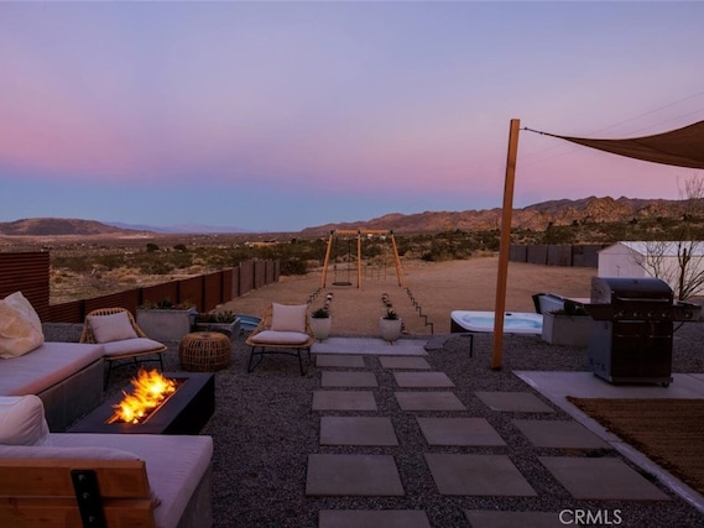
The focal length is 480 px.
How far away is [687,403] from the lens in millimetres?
4632

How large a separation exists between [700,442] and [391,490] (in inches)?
102

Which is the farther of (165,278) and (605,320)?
(165,278)

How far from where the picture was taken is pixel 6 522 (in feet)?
4.97

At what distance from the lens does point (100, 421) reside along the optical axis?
2.86 metres

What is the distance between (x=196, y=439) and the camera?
2.46 metres

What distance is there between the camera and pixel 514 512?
2.69 metres

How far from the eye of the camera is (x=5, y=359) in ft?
13.0

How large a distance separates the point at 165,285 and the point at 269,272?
9.06m

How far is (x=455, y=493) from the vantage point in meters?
2.87

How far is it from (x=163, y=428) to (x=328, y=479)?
1051 millimetres

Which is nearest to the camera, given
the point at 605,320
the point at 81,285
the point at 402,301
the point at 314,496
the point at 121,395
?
the point at 314,496

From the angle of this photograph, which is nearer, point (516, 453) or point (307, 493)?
point (307, 493)

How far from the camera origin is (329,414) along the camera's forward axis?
4164 mm

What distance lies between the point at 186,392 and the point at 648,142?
489 cm

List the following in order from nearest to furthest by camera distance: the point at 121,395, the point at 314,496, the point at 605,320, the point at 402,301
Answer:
the point at 314,496
the point at 121,395
the point at 605,320
the point at 402,301

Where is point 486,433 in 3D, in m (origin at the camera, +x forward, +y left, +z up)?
(3.80, -1.06, -1.33)

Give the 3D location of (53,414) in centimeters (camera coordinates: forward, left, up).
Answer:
(361, 228, -116)

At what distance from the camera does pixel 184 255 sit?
28059 millimetres

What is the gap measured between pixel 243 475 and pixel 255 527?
1.92ft

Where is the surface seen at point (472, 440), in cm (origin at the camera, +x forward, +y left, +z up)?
(365, -90, -134)

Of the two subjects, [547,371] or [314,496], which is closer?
[314,496]

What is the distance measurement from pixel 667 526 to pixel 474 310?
9306 millimetres
